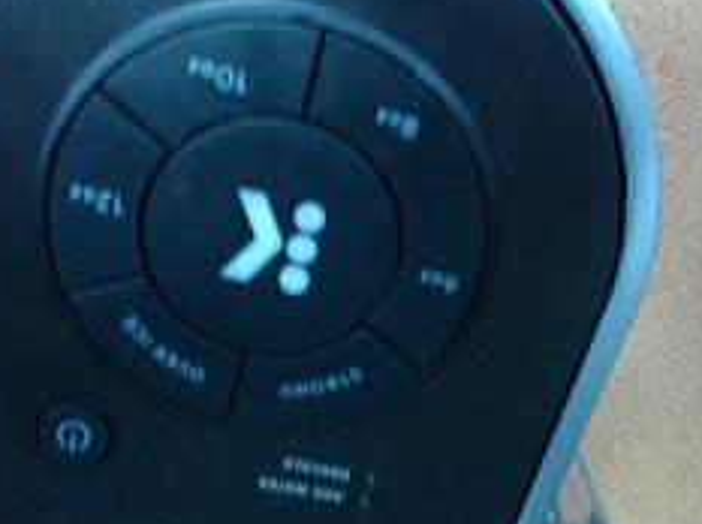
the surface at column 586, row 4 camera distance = 13 cm
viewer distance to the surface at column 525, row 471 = 16 cm
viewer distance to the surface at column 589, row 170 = 14 cm
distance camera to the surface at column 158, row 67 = 13 cm
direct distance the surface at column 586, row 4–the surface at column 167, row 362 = 8 cm
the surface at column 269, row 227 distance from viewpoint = 14 cm
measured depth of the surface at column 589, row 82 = 13 cm
